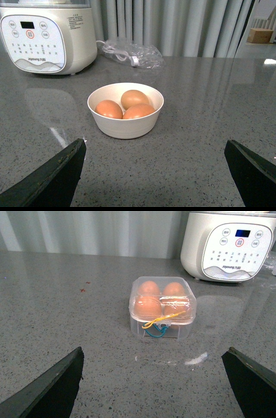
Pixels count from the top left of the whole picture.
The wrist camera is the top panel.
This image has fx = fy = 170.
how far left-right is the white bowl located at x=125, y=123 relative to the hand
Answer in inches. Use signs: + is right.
-1
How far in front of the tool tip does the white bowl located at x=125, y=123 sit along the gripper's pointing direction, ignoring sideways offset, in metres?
0.11
